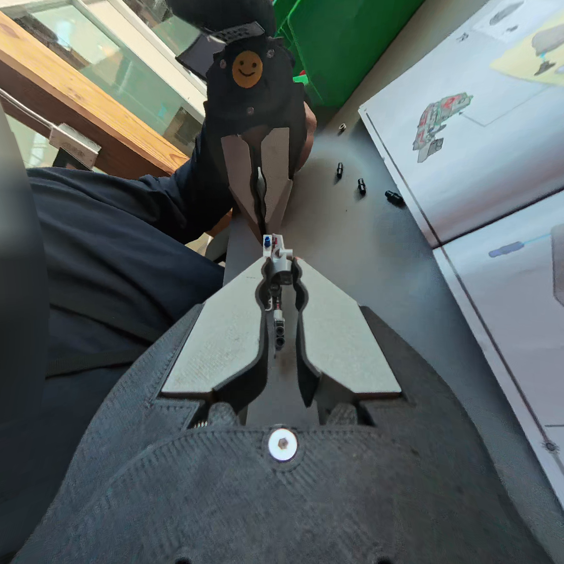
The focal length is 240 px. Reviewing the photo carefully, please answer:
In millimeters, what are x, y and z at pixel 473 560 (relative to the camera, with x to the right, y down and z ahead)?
(30, 43, 37)

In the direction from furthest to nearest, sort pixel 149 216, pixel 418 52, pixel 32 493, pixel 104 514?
pixel 149 216
pixel 418 52
pixel 32 493
pixel 104 514

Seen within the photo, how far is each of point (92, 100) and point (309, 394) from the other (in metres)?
1.08

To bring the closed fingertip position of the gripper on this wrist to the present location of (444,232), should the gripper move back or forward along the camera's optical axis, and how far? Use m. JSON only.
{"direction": "back", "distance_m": 0.021}

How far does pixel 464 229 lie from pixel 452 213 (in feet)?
0.04

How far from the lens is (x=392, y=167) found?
0.18 meters

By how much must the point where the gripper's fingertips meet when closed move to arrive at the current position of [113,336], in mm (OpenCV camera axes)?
(-187, 75, 110)

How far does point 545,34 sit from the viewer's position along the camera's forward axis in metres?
0.14

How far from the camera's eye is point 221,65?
0.19 m

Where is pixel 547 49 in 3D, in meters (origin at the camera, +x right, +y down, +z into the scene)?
(0.153, -0.134, 0.137)

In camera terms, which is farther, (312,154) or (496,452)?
(312,154)

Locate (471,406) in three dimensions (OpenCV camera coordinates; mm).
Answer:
(82, 54, 102)

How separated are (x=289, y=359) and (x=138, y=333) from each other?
0.20 meters

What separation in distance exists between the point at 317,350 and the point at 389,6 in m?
0.37

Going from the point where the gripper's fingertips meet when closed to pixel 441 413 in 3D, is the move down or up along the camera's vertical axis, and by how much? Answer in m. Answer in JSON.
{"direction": "down", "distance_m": 0.047}

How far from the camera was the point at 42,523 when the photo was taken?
43 mm

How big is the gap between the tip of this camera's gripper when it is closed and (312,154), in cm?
20.9

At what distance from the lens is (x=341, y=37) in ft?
0.81

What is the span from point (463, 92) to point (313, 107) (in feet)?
0.78

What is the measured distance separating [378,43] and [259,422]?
40.4 cm

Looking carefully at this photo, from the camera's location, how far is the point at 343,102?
0.29 metres

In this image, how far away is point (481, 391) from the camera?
4.02 inches

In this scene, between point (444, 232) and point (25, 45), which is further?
point (25, 45)

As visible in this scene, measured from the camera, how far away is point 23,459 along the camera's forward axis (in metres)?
0.19

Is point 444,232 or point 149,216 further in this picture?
point 149,216

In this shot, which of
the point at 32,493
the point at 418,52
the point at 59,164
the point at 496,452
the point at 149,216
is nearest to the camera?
the point at 496,452

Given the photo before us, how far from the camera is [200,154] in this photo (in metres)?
0.36
